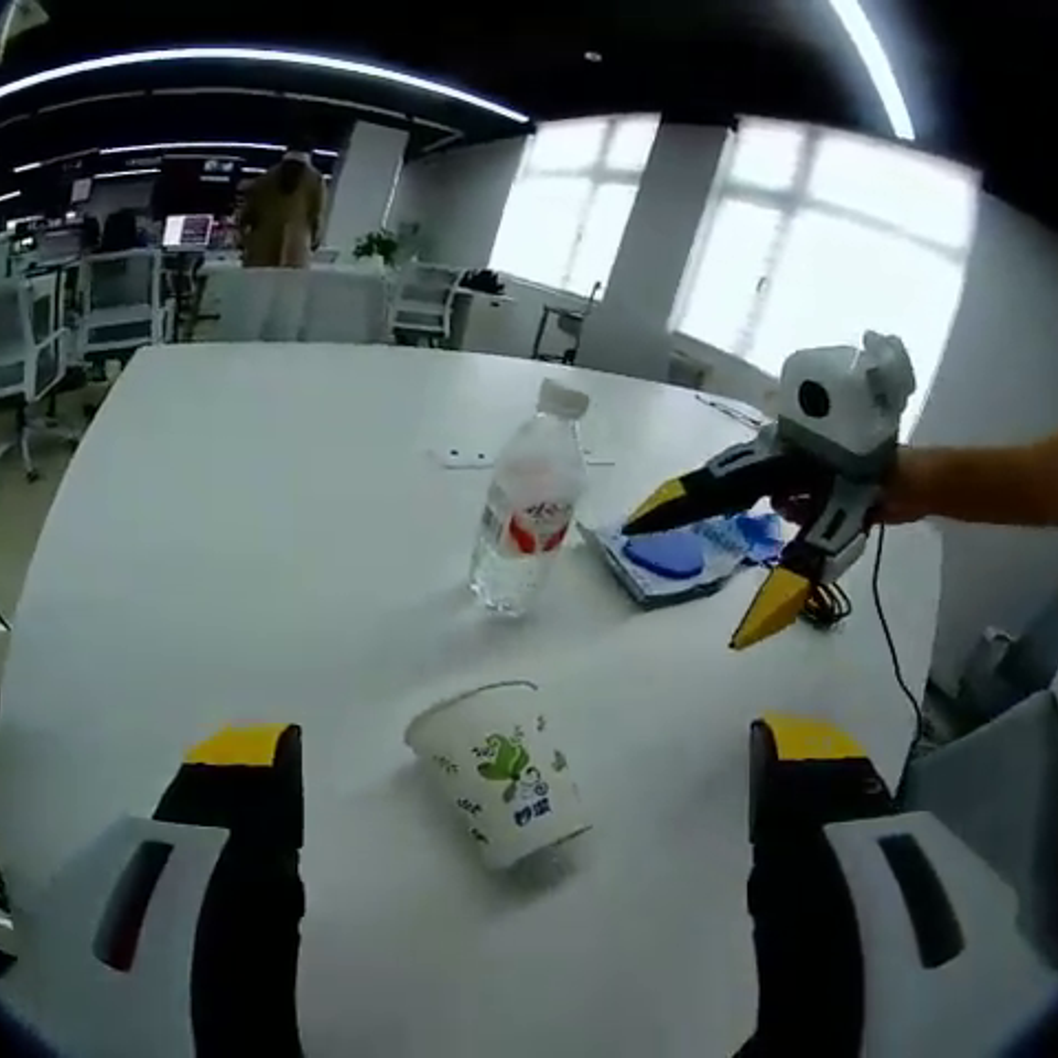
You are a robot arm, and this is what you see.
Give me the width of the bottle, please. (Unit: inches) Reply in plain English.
2.4 inches, roughly.
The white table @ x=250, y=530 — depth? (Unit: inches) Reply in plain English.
Its depth is about 13.4 inches.
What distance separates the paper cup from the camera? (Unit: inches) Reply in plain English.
Estimated at 7.1 inches.
